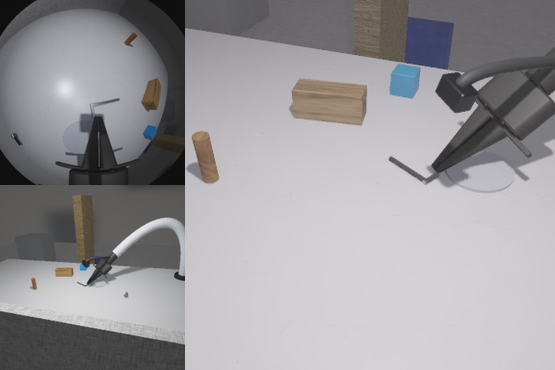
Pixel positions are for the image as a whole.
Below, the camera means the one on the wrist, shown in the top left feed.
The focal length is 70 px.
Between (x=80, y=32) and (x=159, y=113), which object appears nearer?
(x=80, y=32)

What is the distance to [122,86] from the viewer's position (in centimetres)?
15.6

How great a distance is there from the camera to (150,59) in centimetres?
24.8

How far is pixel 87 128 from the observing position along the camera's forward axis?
0.386 feet

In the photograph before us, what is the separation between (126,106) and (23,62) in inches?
11.81

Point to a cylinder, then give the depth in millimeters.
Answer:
(130,38), 160 millimeters

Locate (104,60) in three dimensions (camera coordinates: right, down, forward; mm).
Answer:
(31, -81, 154)

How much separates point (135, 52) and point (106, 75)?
211 mm

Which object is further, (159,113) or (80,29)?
(159,113)

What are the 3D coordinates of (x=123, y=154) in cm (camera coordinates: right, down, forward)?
(9.9, 19.5, 13.3)

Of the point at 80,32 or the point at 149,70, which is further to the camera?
the point at 149,70

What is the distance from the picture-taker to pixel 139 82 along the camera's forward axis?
177mm

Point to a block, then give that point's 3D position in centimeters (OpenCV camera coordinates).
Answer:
(152,95), at (17.5, 0.8, 14.2)

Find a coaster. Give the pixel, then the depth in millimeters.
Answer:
(78, 136), 111 millimeters

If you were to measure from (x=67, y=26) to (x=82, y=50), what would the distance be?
0.472 ft

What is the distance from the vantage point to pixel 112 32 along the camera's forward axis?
19.1 centimetres

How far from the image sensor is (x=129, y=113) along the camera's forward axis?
0.15 metres

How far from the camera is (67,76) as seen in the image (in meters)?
0.13

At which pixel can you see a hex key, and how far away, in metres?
(101,103), 0.130 metres

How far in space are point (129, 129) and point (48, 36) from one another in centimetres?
36.7
